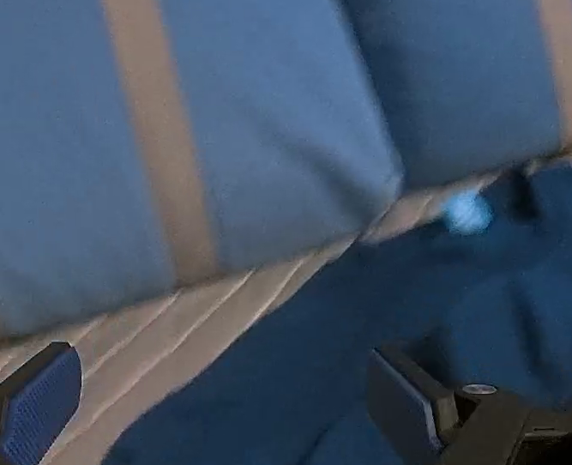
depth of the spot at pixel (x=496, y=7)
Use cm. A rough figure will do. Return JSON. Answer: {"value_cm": 50}
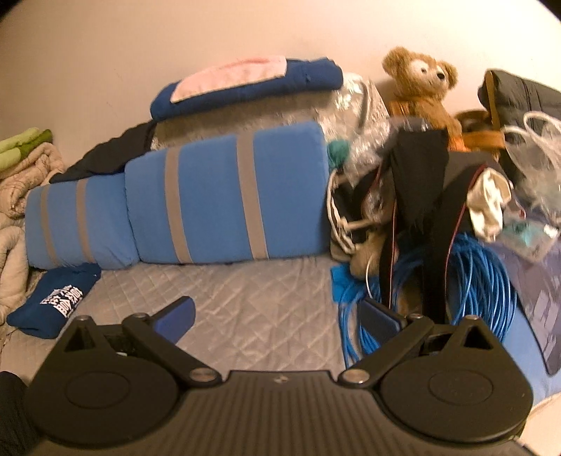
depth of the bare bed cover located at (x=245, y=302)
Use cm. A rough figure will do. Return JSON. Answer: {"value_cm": 55}
